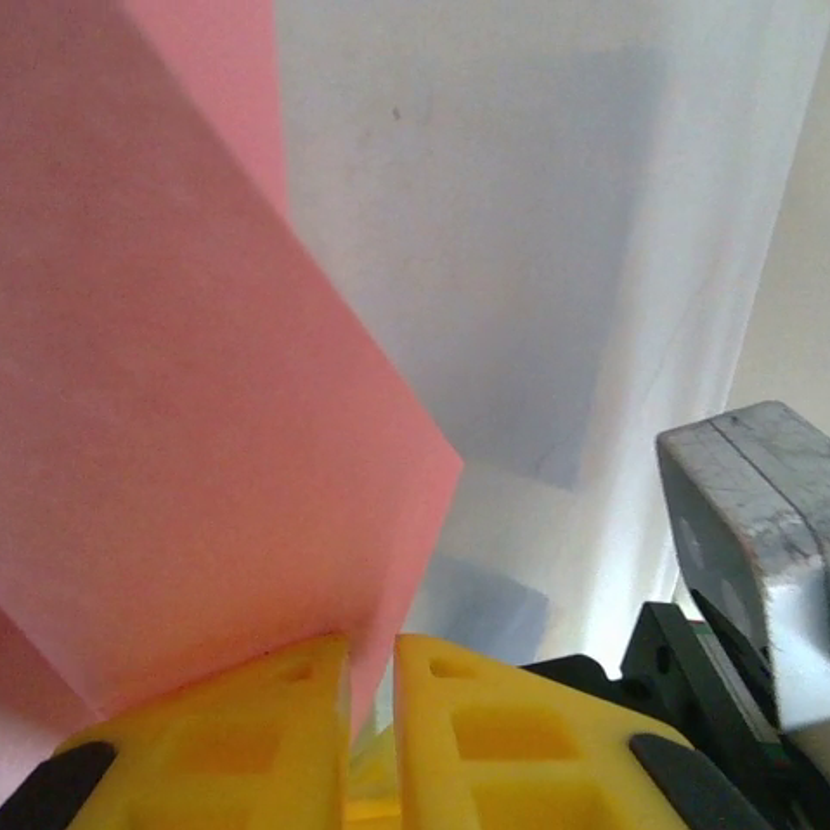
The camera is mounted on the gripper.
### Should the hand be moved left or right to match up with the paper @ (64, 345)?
left

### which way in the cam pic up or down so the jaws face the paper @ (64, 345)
up

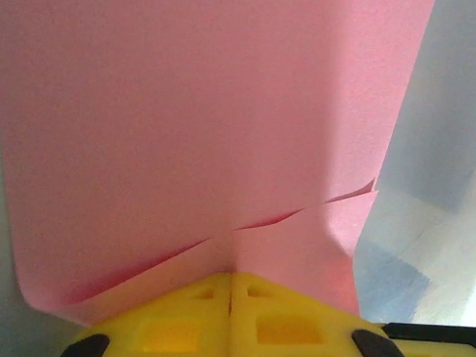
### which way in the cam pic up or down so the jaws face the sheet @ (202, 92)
up

